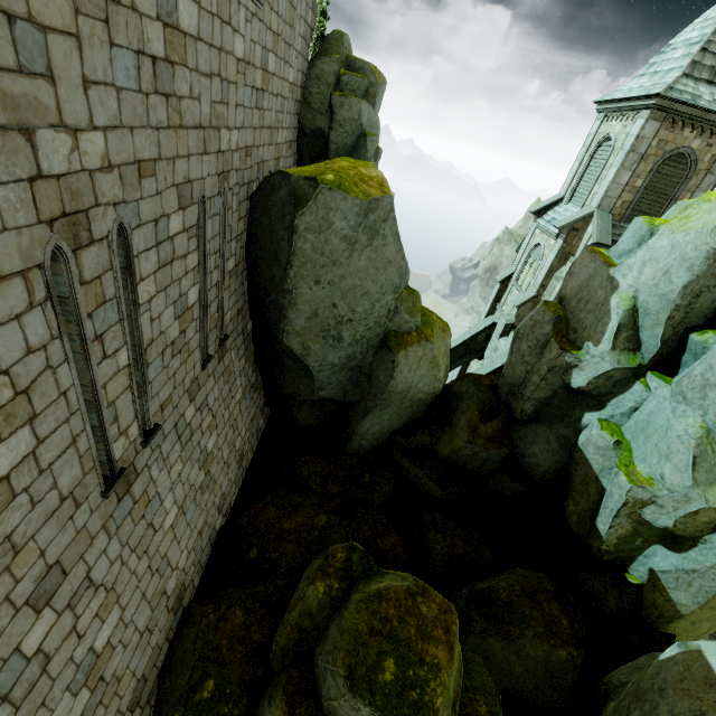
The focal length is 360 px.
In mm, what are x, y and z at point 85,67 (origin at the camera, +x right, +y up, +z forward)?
(-2480, 2643, 3260)

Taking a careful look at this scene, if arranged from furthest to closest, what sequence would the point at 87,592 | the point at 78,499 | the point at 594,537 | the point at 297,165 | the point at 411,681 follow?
the point at 297,165, the point at 594,537, the point at 411,681, the point at 87,592, the point at 78,499

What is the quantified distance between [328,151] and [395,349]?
22.9 ft

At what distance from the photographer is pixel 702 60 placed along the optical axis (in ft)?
51.9

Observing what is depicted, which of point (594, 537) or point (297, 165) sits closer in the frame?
point (594, 537)

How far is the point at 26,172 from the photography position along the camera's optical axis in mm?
2926

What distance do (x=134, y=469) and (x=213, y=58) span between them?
21.3ft

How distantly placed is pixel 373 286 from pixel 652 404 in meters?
7.27

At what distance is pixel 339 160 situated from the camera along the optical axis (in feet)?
26.9

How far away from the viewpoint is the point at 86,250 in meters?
3.76

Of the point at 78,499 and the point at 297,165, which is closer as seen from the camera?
the point at 78,499

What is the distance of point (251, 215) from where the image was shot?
8508mm

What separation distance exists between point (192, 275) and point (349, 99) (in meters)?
8.06

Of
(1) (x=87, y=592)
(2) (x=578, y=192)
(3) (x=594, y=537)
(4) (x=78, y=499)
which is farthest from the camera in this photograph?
(2) (x=578, y=192)

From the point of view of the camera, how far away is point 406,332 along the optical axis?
10.0 m

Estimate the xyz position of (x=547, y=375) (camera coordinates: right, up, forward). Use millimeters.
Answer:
(5280, -483, 9969)

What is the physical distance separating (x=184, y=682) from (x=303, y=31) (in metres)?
15.3

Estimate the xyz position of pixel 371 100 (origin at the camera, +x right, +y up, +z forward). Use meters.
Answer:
(0.44, 8.10, 11.25)

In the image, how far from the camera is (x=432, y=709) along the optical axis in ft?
17.7

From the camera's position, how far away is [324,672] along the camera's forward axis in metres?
5.87

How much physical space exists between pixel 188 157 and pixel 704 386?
10.7 m

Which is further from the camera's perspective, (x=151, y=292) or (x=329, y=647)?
(x=329, y=647)

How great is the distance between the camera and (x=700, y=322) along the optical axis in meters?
8.50
